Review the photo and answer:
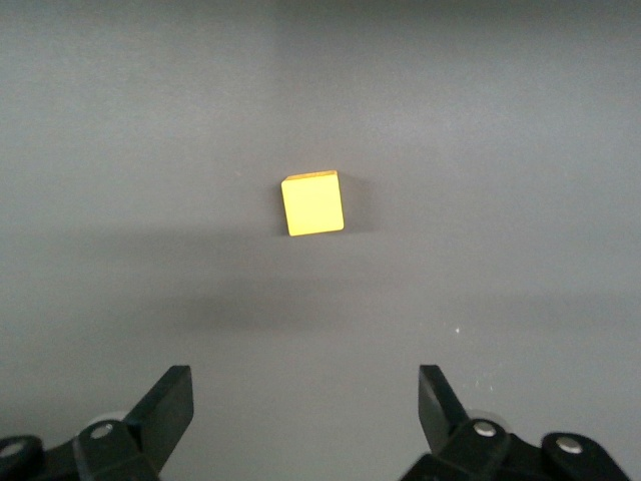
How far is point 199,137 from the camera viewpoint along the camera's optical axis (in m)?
0.38

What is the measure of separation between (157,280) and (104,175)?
0.12 m

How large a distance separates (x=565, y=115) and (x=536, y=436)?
367 mm

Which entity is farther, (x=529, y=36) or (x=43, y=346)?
(x=43, y=346)

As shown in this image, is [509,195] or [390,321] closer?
[509,195]

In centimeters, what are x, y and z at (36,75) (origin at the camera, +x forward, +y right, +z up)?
(36.8, -27.4, 15.9)

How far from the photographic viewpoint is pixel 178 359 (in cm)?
43.9

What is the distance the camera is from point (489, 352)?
43.4 centimetres

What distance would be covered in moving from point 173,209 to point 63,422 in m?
0.30

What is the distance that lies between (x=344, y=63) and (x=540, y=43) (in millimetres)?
184

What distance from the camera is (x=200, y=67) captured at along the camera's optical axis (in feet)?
1.20

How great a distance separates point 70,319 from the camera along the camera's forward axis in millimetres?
428

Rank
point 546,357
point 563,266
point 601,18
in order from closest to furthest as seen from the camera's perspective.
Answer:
point 601,18 → point 563,266 → point 546,357

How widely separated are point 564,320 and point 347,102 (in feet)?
1.09

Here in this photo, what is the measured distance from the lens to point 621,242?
1.318 feet

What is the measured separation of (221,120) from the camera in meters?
0.38

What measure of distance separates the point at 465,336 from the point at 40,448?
1.325ft

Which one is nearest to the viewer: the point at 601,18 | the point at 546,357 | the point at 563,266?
the point at 601,18

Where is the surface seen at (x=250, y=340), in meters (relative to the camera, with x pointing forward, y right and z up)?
(0.432, -0.081, -0.110)

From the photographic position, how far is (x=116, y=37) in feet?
1.18

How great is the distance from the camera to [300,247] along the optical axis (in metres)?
0.41

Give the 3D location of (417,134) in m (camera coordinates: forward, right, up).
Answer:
(0.378, 0.092, 0.105)

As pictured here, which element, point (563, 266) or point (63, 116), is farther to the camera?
point (563, 266)
